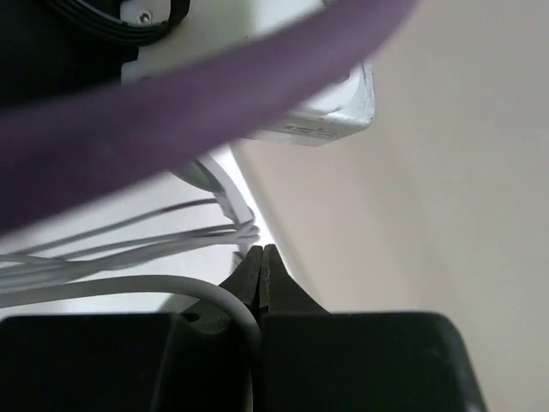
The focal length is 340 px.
<question>What's the distance to the surface at (530, 187) from the camera position?</question>
<answer>41.0 cm</answer>
<question>Looking at this photo, what's the depth of the surface at (377, 109)?</question>
<answer>47.7 cm</answer>
<question>please estimate depth for the surface at (363, 184)</question>
<answer>53.9 cm</answer>
<question>If I'm looking through this camera, how far away is the surface at (380, 183)?</question>
<answer>52.1 cm</answer>
<question>The surface at (442, 136) is how far from the camera?</question>
<answer>44.5 cm</answer>
<question>Next, the distance between the surface at (530, 187) and the surface at (442, 136).</question>
<answer>12.0 cm</answer>
<question>What's the camera's distance to the surface at (436, 130)?</question>
<answer>44.5 cm</answer>
